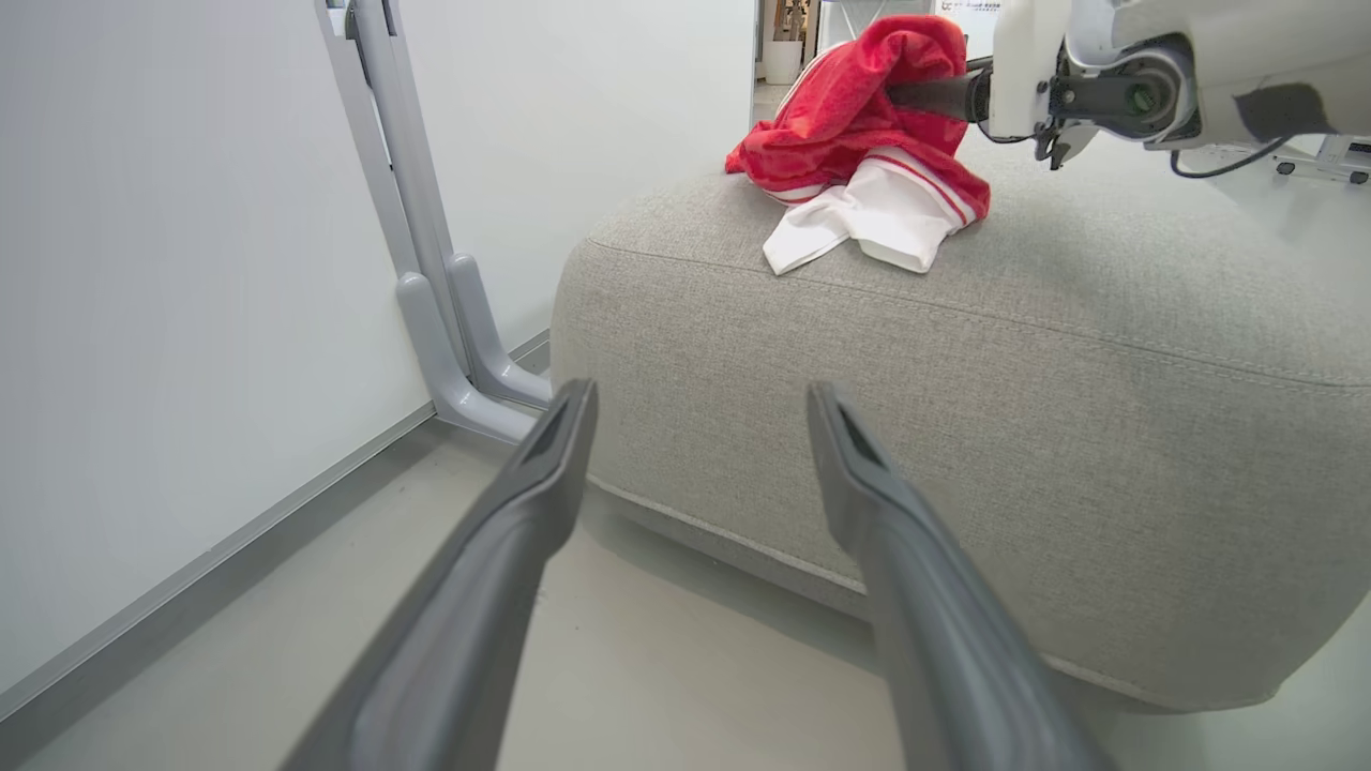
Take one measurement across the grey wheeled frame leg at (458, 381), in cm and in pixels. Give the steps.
Actual span ~ 18.1 cm
Edge pixels: (399, 304), (503, 440)
Span in the image = sqrt((503 - 399)**2 + (440 - 304)**2) = 171 px
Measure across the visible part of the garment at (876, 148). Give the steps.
Actual span ~ 13.7 cm
Edge pixels: (742, 172), (963, 134)
Span in the image = sqrt((963 - 742)**2 + (172 - 134)**2) = 224 px
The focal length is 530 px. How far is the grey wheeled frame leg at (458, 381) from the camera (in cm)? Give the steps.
Distance = focal length * actual span / span in the image = 530 * 18.1 / 171 = 56.1 cm
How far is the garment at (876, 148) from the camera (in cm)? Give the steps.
Distance = focal length * actual span / span in the image = 530 * 13.7 / 224 = 32.4 cm
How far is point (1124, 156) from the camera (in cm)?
42.3
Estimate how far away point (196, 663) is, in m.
0.420
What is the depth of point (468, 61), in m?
0.545
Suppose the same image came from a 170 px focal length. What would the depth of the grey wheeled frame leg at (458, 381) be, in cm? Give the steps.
Distance = focal length * actual span / span in the image = 170 * 18.1 / 171 = 18.0 cm
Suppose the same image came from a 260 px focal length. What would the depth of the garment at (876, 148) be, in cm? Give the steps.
Distance = focal length * actual span / span in the image = 260 * 13.7 / 224 = 15.9 cm
